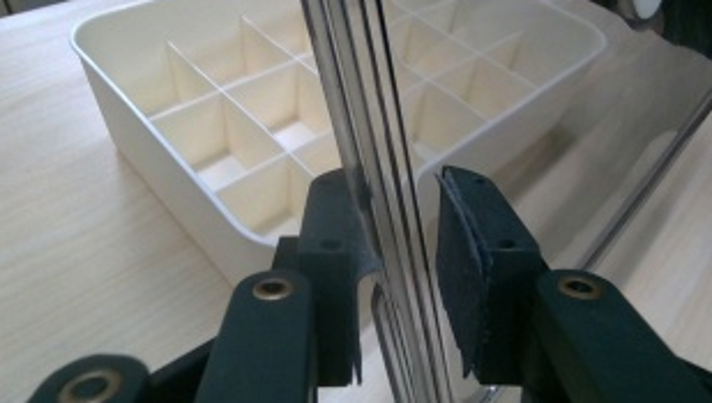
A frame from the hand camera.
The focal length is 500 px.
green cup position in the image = No green cup in view
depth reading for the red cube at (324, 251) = No red cube visible
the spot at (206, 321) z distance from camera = 251 millimeters
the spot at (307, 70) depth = 318 millimeters
